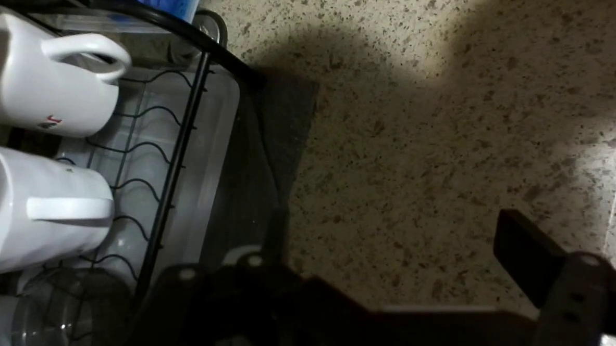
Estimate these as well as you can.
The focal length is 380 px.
[request] Is point (584, 315) less than 3 centimetres away from where the picture was taken? Yes or no?
[reply] no
[request] In this picture, how far from the camera is point (410, 304) in cm? Reply in plain English.
[reply] Close to 31.2 centimetres.
[request] Which one is deeper in the image, point (332, 235) or point (490, 208)? Reply in plain English.
[reply] That's point (332, 235).
[request] Need depth of point (341, 260) from the camera. In cm, please. Reply in plain English.
[reply] That's 34.1 centimetres.
